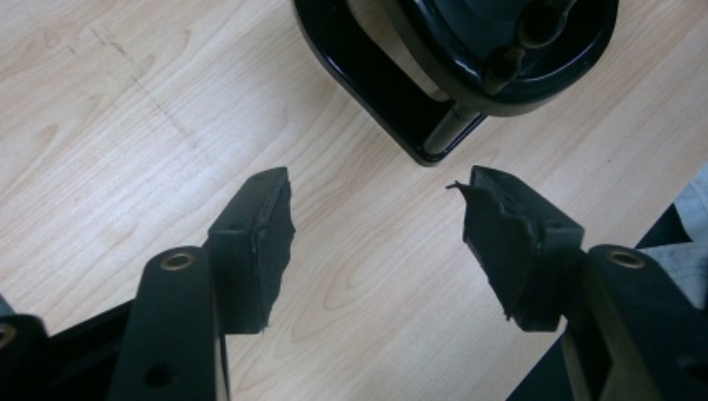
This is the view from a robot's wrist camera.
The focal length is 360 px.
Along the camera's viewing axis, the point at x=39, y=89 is 25.6 centimeters out.
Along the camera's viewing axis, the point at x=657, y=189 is 28.5 centimeters out.
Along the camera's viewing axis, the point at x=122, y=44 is 26.8 centimeters out.
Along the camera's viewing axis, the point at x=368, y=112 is 27.6 centimeters out.
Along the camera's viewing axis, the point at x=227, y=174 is 25.8 centimeters out.
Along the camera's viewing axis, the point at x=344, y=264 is 25.4 centimeters out.
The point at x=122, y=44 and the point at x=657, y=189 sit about 42.6 centimeters from each other.
